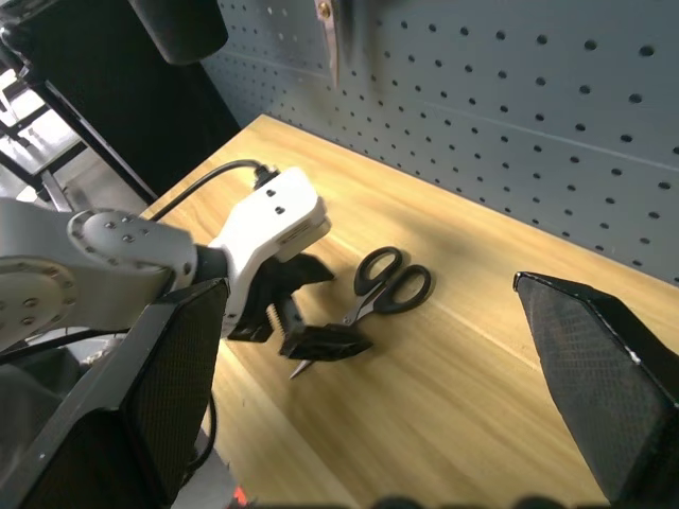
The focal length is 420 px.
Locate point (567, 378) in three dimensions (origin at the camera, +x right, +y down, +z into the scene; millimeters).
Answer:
(46, 24, 83)

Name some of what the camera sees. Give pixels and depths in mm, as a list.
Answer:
- scissors (388, 284): 341 mm

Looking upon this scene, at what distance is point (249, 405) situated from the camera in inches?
12.77

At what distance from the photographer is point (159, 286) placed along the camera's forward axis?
22.8cm

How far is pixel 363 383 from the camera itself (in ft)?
0.992

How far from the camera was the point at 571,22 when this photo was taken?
19.6 centimetres

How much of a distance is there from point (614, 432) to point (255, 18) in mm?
458

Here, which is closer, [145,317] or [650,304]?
[145,317]

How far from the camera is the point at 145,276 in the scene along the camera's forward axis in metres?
0.217

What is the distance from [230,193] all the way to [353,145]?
163 millimetres

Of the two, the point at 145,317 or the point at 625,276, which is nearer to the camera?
the point at 145,317

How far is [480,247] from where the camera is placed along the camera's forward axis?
1.099 ft

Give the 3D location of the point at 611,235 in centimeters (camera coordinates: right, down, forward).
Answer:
(18.3, -1.4, 27.6)

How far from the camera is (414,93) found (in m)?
0.317

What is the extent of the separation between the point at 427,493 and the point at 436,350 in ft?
0.299

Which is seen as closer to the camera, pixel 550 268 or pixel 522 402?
pixel 522 402

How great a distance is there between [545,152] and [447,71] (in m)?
0.083

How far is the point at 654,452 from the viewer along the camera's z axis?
61 millimetres
